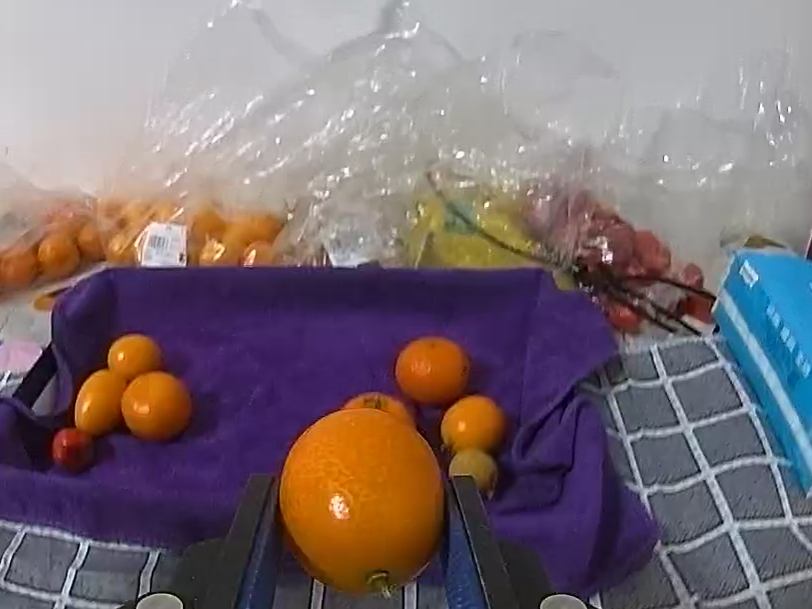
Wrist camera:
Prompt: After turning this image a quarter turn counterclockwise, is the orange near column 363, row 484 above or below the small red fruit near column 69, row 448?
Response: above

Prompt: An arm moving in from the image's left side grabs the first object it reaches horizontally. Which is it, the orange near column 363, row 484 or the small red fruit near column 69, row 448?
Response: the small red fruit

Prompt: When adding a border on one side to centre the purple towel near column 269, row 348, which side is left without a border, right or left?
Response: right

Prompt: Suppose a fan blew on the purple towel near column 269, row 348 from the side that faces the centre of the picture. Which way would it get pushed, right or left?
Response: left

